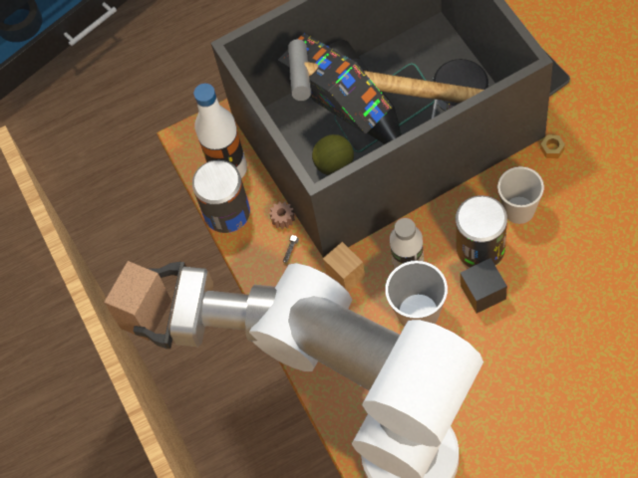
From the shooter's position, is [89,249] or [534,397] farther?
[89,249]

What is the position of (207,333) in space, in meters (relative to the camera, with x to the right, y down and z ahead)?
(-0.242, 0.205, 3.124)

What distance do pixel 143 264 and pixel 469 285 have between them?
4.156 feet

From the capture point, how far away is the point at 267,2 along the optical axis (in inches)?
136.90

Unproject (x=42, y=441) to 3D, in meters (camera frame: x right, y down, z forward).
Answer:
(-0.588, 0.431, 3.053)

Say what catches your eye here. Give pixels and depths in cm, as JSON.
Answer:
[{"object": "hammer", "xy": [380, 81], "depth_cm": 209.5}, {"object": "block", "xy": [344, 267], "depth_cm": 212.6}]

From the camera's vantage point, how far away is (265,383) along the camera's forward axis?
10.044 ft

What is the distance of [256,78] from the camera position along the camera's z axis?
2235mm

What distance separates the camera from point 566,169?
7.289 feet

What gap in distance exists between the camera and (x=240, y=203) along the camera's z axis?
2.172 meters

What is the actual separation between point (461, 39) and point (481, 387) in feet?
1.959

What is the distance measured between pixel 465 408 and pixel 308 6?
2.100 ft

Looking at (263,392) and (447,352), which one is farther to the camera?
(263,392)

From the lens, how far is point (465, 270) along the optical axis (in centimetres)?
211.1

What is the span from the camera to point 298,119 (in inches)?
90.58

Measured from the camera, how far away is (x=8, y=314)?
125.50 inches

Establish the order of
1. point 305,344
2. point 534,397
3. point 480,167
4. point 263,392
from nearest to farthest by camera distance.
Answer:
point 305,344 < point 534,397 < point 480,167 < point 263,392

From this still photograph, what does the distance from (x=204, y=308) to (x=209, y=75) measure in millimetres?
1478
